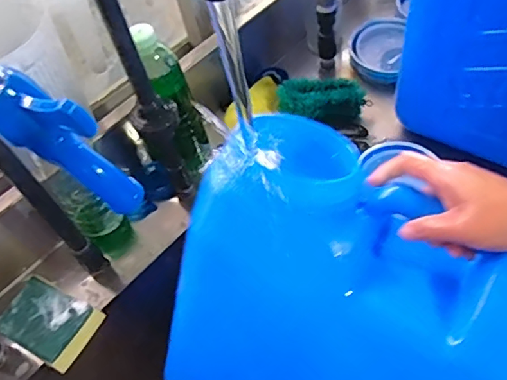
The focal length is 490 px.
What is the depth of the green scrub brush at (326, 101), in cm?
71.4
